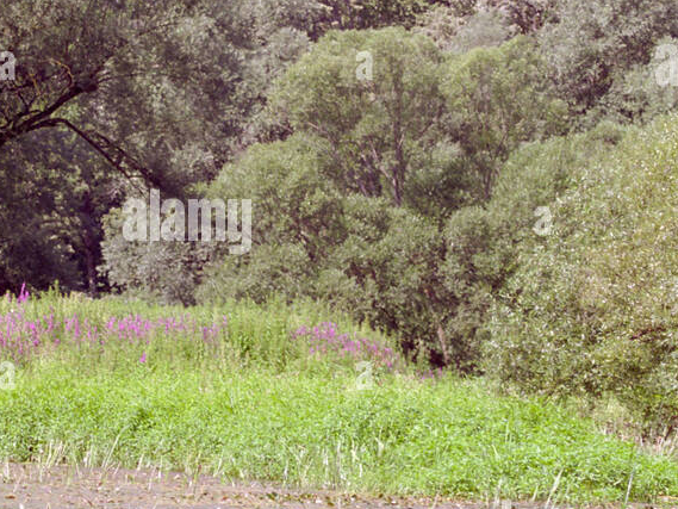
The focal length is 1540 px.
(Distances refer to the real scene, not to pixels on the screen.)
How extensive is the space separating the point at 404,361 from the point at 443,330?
9341mm

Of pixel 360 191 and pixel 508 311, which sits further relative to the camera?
pixel 360 191

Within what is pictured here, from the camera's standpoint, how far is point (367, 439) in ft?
57.6

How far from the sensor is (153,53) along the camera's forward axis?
3585 centimetres

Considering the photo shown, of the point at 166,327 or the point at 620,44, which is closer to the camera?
the point at 166,327

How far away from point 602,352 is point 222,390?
7134mm

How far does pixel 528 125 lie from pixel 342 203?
6218 mm

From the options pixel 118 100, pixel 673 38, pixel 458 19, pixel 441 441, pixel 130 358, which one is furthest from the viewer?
pixel 458 19

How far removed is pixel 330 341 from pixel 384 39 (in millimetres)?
16515

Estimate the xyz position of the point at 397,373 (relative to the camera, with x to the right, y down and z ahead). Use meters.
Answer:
(0.89, 1.83, 23.82)

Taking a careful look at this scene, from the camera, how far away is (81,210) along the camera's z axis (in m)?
56.2

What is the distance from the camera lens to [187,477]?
17.1 meters

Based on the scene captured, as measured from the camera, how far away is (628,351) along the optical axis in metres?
24.3

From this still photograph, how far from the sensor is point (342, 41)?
1582 inches

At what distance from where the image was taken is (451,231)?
3822cm

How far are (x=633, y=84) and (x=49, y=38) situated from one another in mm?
18540

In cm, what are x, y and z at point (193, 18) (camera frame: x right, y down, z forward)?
(-341, -554, 3605)

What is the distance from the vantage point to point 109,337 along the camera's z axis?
23.7 m

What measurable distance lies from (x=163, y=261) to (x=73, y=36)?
27.0ft

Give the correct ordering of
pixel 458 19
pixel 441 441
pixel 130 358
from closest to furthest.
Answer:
pixel 441 441 < pixel 130 358 < pixel 458 19

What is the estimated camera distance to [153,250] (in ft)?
135

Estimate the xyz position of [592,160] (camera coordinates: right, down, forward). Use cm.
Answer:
(482, -180, 3007)

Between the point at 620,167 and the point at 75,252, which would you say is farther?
the point at 75,252
